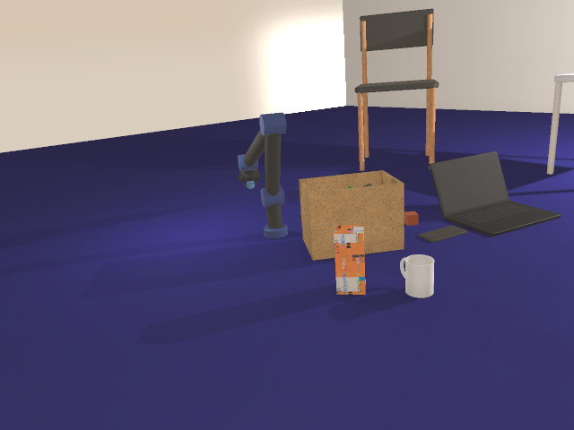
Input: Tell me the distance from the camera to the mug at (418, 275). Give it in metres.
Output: about 1.16 m
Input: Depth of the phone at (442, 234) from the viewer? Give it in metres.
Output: about 1.56 m
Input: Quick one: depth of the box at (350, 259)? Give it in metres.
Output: about 1.19 m
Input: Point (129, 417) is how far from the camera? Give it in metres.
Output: about 0.84 m
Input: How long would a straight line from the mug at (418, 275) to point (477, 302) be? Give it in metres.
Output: about 0.15 m
